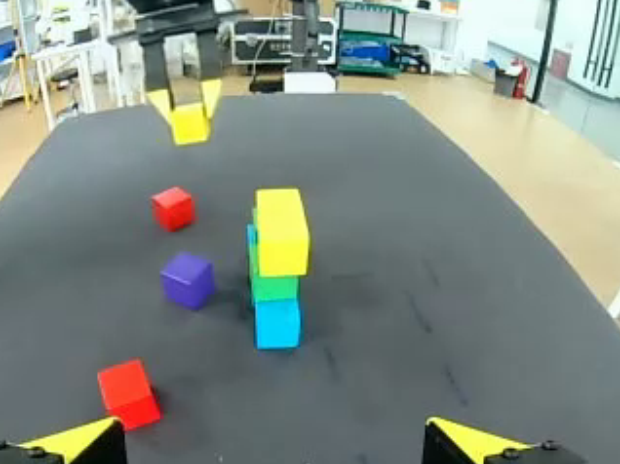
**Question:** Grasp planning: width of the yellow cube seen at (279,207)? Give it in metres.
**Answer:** 0.030 m

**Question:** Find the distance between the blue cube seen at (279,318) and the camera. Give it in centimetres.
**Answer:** 28.6 cm

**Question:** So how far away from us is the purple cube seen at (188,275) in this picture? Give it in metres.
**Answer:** 0.311 m

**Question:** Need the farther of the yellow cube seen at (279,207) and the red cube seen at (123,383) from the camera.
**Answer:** the yellow cube

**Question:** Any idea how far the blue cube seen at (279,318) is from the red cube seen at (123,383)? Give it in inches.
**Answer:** 4.5 in

